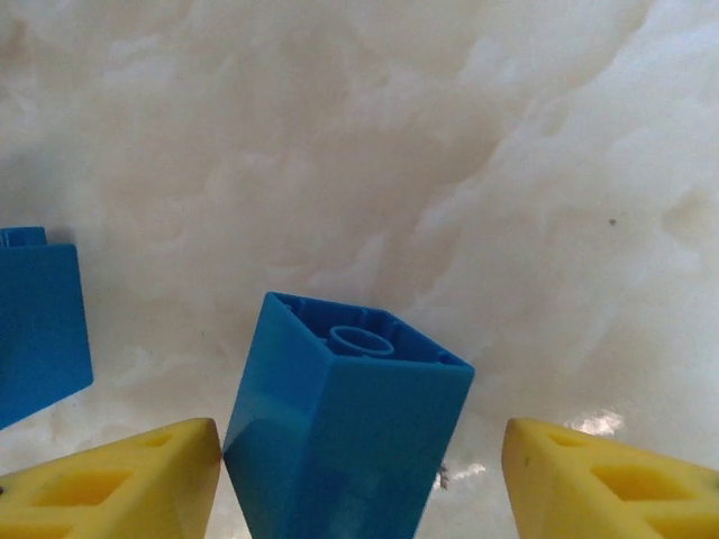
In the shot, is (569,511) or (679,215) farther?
(679,215)

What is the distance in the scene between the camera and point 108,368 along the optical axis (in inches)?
4.65

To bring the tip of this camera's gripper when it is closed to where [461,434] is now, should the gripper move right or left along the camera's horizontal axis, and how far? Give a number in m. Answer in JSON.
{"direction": "right", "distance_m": 0.025}

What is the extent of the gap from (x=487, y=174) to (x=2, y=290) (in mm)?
109

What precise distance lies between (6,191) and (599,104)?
0.488ft

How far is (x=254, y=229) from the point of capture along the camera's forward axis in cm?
10.9

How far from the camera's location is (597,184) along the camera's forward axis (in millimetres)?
99

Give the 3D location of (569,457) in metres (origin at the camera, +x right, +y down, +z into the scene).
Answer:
(0.034, 0.030, 0.072)

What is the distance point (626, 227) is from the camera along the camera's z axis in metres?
0.099

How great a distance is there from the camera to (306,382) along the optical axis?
0.246ft

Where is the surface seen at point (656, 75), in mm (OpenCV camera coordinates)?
(65, -43, 95)

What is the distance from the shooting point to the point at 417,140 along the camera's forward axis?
10.3cm

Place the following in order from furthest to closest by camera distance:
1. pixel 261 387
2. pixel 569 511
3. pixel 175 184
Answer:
pixel 175 184, pixel 261 387, pixel 569 511

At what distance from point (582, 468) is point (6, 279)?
11.8 cm

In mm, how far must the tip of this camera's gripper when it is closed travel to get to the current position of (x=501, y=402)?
37

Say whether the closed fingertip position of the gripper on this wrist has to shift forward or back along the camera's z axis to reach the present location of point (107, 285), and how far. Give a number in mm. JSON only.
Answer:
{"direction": "forward", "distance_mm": 22}

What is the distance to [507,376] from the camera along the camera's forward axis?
0.106 metres

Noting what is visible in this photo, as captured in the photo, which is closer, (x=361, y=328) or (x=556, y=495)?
(x=556, y=495)

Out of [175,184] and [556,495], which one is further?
[175,184]

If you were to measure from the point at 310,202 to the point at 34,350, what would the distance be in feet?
0.238

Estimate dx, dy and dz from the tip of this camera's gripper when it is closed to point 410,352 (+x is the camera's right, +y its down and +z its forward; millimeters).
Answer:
(10, -19, 1)

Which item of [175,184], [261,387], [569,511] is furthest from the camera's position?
[175,184]

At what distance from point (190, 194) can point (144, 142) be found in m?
0.018

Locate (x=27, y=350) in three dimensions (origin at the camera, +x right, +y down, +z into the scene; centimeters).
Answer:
(-7.5, 1.7, 9.9)

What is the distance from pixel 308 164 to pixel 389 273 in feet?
0.107

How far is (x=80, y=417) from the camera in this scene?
0.396ft

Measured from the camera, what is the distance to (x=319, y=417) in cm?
7.1
